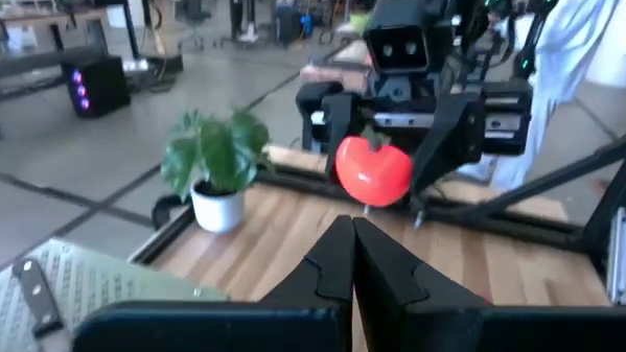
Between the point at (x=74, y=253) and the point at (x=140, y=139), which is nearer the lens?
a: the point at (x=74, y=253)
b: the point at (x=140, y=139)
a
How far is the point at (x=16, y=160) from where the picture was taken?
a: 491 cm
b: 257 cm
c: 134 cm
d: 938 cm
b
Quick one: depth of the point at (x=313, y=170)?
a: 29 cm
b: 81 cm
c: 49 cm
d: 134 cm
b
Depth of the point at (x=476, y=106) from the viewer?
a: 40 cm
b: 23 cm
b
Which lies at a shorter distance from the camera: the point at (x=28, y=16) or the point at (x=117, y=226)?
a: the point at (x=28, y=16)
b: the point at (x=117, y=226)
b
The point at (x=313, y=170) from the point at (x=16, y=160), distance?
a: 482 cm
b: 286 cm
b
